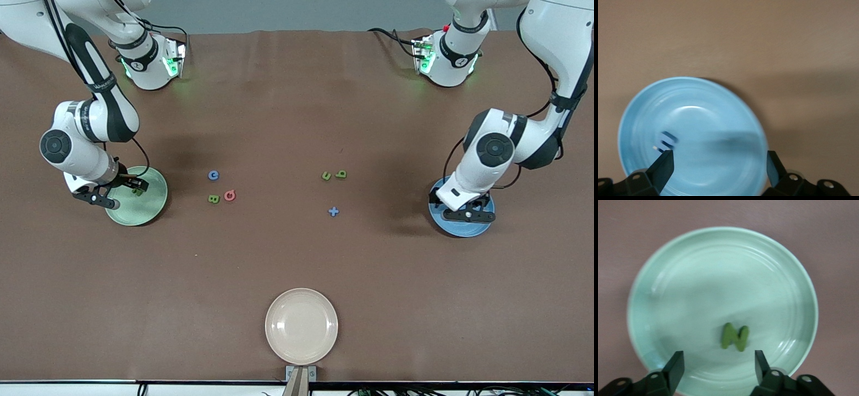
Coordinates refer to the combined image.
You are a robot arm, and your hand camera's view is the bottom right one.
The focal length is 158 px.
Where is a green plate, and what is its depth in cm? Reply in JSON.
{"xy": [679, 273], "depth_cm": 17.0}
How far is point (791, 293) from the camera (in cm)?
17.5
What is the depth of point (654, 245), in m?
0.167
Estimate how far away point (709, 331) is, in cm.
19.0
